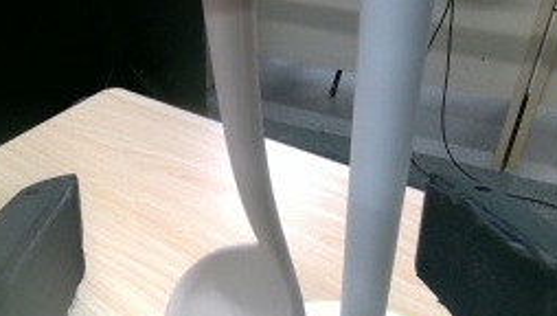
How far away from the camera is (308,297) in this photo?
0.401 metres

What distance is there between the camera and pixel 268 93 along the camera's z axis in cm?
207.9

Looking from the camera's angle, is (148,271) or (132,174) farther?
(132,174)

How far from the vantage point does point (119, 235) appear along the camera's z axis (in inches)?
18.18

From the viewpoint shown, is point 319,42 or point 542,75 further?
point 319,42

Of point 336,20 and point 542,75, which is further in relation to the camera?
point 336,20

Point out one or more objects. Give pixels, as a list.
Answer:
- pole [384,130]

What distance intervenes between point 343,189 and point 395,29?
39.9 cm

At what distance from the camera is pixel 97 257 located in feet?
1.434

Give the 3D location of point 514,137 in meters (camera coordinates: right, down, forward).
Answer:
(0.660, -0.058, 1.468)

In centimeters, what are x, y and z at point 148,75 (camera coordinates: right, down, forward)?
(-46.7, -29.4, 166.4)

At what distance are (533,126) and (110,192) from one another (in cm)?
155.1

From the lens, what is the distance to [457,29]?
140.1cm

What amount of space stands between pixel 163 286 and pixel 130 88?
1.436 m

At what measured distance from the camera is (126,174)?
0.548 metres

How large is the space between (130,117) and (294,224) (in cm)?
31.6

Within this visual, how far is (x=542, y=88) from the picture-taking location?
1372 mm

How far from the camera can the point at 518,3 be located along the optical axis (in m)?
1.299
